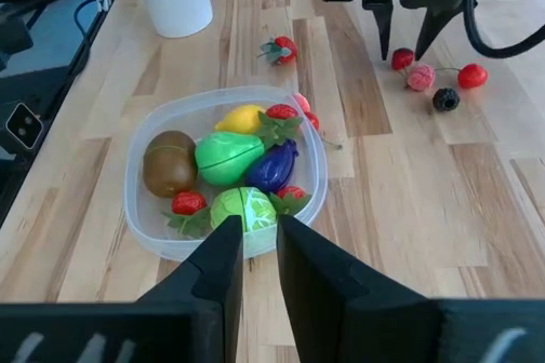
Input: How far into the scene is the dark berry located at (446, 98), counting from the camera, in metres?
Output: 0.340 metres
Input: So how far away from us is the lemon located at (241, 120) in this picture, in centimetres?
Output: 31.1 centimetres
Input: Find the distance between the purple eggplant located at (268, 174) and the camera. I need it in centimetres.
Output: 28.4 centimetres
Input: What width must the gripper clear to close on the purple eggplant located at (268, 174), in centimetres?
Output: 2.9 centimetres
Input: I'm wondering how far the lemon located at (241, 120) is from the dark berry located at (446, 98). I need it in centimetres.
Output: 20.3 centimetres
